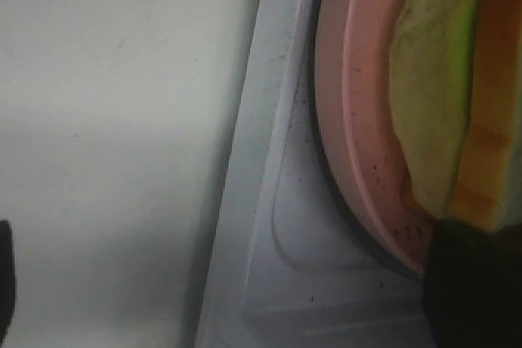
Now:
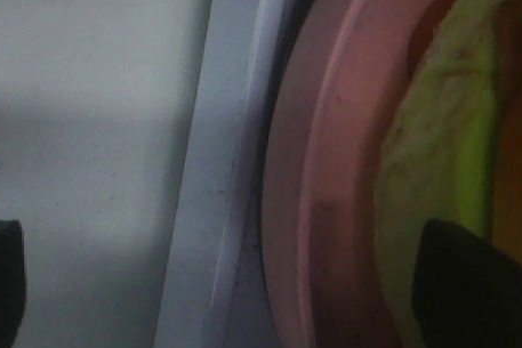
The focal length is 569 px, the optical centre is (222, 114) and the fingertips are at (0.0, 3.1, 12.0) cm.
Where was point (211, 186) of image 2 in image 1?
[273, 56]
